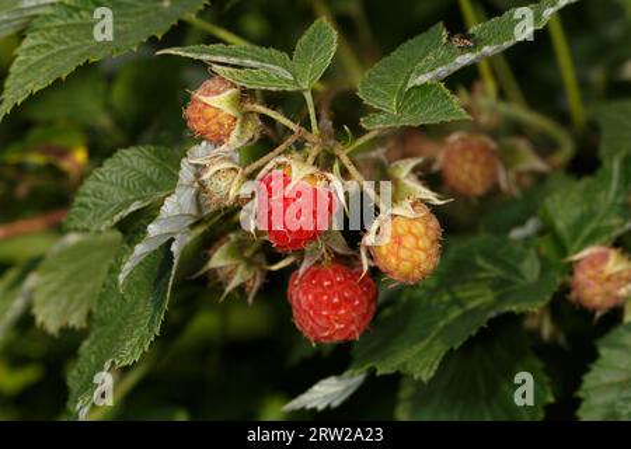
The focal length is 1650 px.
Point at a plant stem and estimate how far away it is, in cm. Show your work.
Position in the image: (567, 72)
Opposite edges: (553, 16), (581, 129)
Size in pixels = √((581 − 553)² + (129 − 16)²) = 116 px
True size ≈ 3.0 cm
Depth = focal length × true size / size in pixels = 1650 × 3.0 / 116 = 42.7 cm
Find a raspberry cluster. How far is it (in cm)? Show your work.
Position in the image: (309, 218)
Opposite edges: (185, 117), (415, 282)
Size in pixels = √((415 − 185)² + (282 − 117)²) = 283 px
True size ≈ 5.2 cm
Depth = focal length × true size / size in pixels = 1650 × 5.2 / 283 = 30.3 cm
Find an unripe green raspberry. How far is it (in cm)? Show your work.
Position in the image: (410, 247)
Opposite edges: (391, 277), (431, 212)
Size in pixels = √((431 − 391)² + (277 − 212)²) = 76 px
True size ≈ 1.4 cm
Depth = focal length × true size / size in pixels = 1650 × 1.4 / 76 = 30.4 cm
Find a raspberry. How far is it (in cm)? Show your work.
Position in the image: (333, 302)
Opposite edges: (288, 298), (376, 305)
Size in pixels = √((376 − 288)² + (305 − 298)²) = 88 px
True size ≈ 1.7 cm
Depth = focal length × true size / size in pixels = 1650 × 1.7 / 88 = 31.9 cm
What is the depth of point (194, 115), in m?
0.303
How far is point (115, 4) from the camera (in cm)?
35.1
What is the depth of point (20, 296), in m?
0.400
